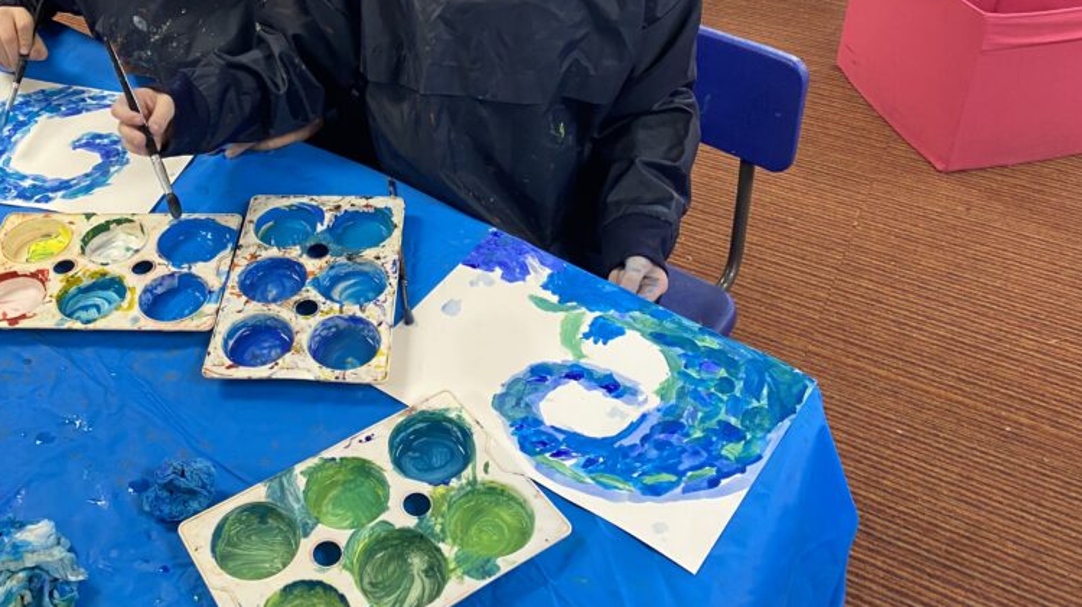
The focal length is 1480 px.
Question: What's the range from the camera to the paintbrush at <146, 134>? I need it in centimetres.
Answer: 121.8

Question: Compute the real length of the white paper sheet at <602, 394>. I need it in centimetres.
Answer: 27.2

Question: Compute the norm of the vector from the paintbrush at <146, 134> to the white paper sheet at <602, 394>. I need it in centimetres.
Answer: 42.3

Question: Hey, how wide's the paintbrush at <146, 134>? I need it in centimetres.
Answer: 0.8

